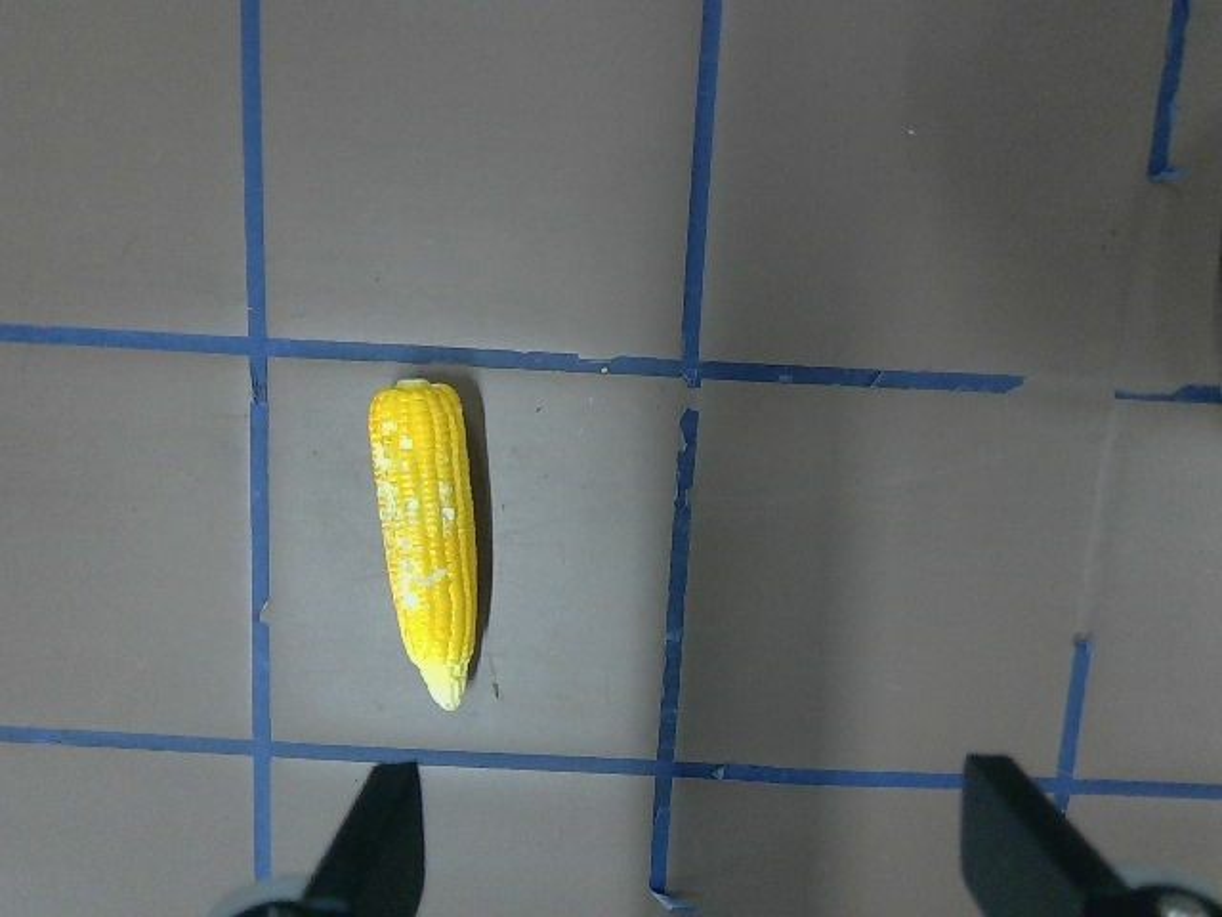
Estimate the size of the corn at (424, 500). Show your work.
Actual size ≈ 18.2 cm
Opposite edges: (412, 380), (445, 709)
Size in pixels = √((445 - 412)² + (709 - 380)²) = 331 px
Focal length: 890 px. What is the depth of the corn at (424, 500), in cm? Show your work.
Depth = focal length × actual size / size in pixels = 890 × 18.2 / 331 = 48.9 cm
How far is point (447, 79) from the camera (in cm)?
46.2
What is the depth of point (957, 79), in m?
0.462
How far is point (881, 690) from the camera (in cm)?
52.1
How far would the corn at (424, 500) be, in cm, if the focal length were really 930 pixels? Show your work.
Depth = focal length × actual size / size in pixels = 930 × 18.2 / 331 = 51.1 cm
